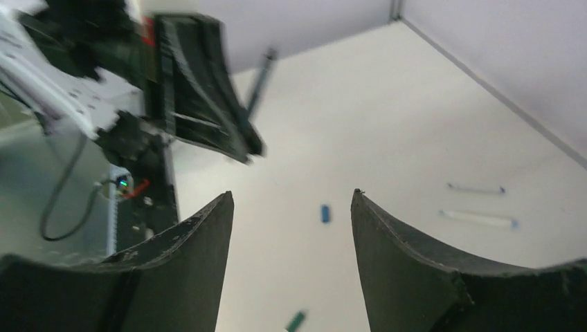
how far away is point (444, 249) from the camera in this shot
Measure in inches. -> 3.3 inches
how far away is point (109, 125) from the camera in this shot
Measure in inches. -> 19.9 inches
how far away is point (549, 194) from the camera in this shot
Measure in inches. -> 19.4 inches
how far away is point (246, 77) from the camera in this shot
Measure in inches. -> 31.2 inches
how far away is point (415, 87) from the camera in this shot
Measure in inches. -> 27.1 inches
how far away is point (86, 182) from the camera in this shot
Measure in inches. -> 25.1 inches
